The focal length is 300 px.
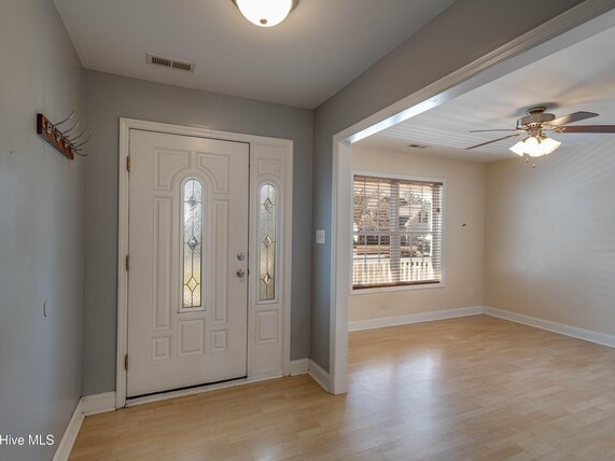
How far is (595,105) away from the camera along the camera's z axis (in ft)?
9.48

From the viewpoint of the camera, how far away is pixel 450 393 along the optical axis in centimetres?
268

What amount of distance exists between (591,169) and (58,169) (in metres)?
5.83

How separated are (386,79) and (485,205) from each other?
4273 millimetres

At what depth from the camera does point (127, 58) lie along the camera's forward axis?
2153 mm

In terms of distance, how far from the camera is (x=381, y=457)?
189cm

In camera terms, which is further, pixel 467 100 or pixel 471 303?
pixel 471 303

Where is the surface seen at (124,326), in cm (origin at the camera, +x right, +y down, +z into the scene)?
(-147, 77, 239)

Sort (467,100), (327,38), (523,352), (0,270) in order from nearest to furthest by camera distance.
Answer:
(0,270)
(327,38)
(467,100)
(523,352)

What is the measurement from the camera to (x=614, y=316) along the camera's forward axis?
155 inches

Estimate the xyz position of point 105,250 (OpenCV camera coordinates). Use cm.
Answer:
(-159, 16, 233)

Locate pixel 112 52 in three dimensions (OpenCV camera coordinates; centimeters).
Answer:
(-136, -125, 208)

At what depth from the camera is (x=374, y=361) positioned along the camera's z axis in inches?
131

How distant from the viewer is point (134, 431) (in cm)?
208

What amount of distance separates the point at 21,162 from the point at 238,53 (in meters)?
1.48

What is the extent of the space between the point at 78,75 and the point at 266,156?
1.52 m

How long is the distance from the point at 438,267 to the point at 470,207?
123cm

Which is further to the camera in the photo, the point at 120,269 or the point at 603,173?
the point at 603,173

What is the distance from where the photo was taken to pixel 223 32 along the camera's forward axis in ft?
6.22

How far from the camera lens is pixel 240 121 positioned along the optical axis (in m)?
2.78

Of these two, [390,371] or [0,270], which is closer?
[0,270]

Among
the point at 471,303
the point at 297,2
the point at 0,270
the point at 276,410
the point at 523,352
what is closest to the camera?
the point at 0,270

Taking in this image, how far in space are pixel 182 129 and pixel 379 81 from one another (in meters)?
1.65
